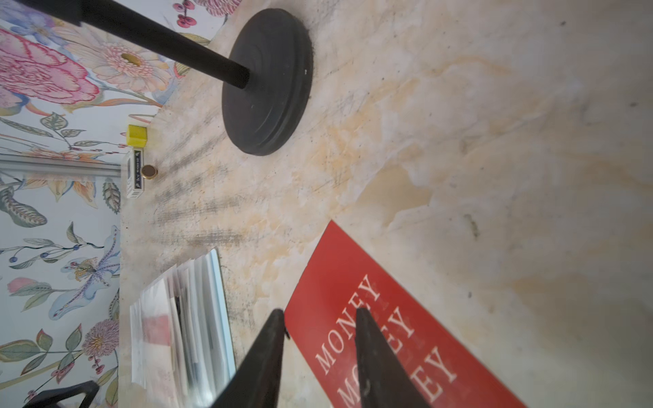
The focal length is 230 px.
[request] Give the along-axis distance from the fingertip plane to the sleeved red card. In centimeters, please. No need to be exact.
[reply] 5 centimetres
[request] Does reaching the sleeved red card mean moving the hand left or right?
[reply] Right
